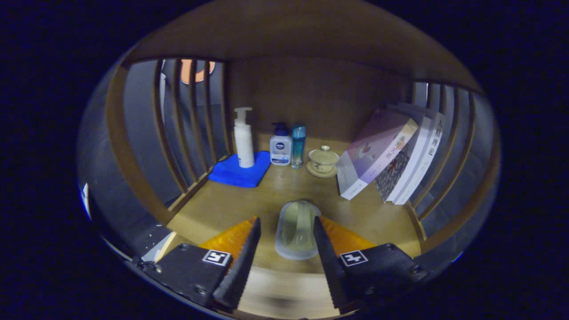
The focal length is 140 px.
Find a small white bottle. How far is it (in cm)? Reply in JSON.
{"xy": [281, 140], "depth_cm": 37.4}
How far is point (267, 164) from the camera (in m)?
0.40
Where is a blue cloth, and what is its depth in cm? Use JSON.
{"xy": [228, 174], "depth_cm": 33.3}
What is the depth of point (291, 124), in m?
0.39
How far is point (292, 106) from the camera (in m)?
0.35
